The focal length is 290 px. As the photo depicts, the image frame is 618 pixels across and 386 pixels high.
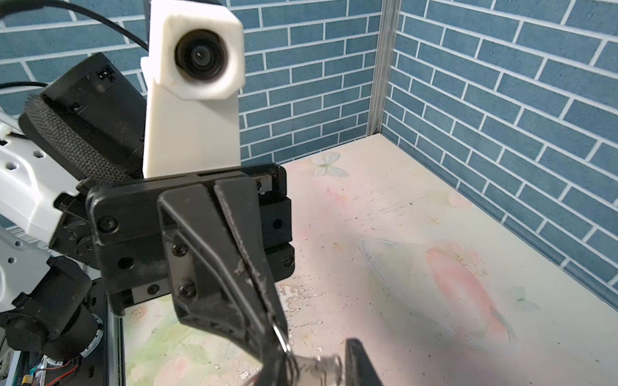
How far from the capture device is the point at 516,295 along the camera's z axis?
19.15 inches

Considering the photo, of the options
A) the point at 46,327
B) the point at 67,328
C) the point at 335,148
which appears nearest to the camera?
the point at 46,327

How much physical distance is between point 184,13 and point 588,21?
0.57 meters

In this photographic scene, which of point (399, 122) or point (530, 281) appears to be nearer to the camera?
point (530, 281)

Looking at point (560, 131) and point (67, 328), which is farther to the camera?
point (560, 131)

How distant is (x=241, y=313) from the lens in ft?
0.35

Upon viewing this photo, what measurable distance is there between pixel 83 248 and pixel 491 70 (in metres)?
0.68

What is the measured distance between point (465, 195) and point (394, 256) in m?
0.29

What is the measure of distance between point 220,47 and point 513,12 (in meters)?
0.59

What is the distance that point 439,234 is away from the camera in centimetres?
58.5

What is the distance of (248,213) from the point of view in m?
0.13

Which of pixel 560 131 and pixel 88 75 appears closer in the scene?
pixel 88 75

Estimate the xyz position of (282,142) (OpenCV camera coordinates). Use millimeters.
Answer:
(-71, -128, 793)

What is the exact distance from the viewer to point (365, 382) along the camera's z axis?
74 millimetres

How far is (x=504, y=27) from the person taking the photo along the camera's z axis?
1.688 feet

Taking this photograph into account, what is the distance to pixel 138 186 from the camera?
0.423ft

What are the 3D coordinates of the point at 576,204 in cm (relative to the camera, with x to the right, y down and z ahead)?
(46.4, 1.9, 49.6)

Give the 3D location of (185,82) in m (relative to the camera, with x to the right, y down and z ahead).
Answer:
(-0.050, -0.042, 0.117)

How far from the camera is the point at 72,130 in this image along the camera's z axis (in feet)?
0.52

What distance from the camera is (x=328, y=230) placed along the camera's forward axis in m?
0.59

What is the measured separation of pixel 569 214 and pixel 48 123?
0.70m

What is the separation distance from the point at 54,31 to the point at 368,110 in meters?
0.72

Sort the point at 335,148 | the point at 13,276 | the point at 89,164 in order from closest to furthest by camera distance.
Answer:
the point at 89,164 < the point at 13,276 < the point at 335,148
